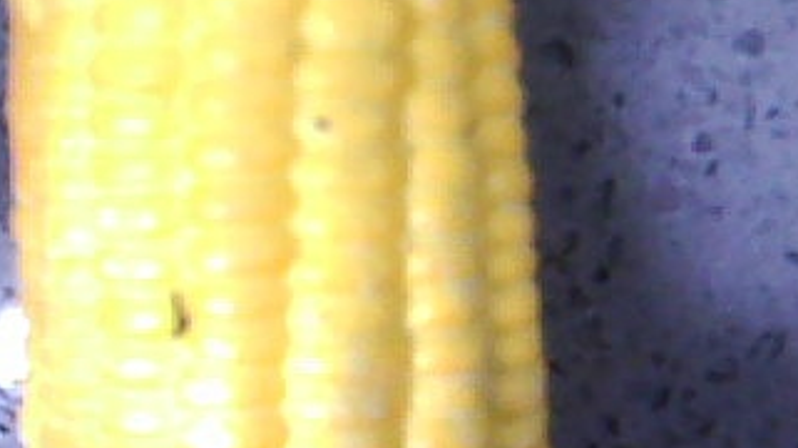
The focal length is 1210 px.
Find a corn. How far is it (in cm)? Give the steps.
Position in the image: (279, 217)
Opposite edges: (31, 330), (537, 306)
Size in the image = √((537 − 31)² + (330 − 306)²) = 507 px
True size ≈ 4.0 cm
Depth = focal length × true size ÷ size in the image = 1210 × 4.0 ÷ 507 = 9.5 cm
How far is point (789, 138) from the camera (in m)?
0.12
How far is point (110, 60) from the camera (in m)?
0.09
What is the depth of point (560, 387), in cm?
13.0
